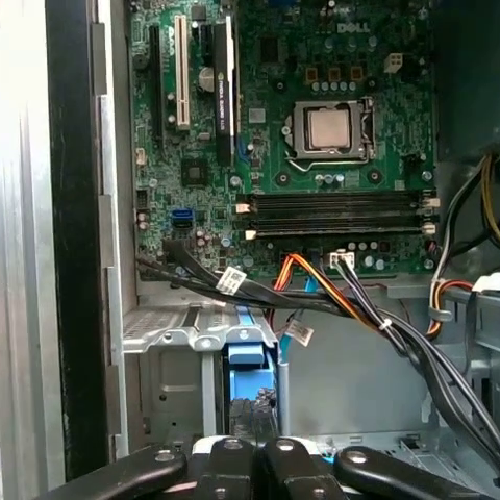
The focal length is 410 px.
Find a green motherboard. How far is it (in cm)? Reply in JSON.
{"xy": [284, 130], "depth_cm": 33.0}
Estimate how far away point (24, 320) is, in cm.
34.9
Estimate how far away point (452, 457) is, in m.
0.326
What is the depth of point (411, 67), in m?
0.331
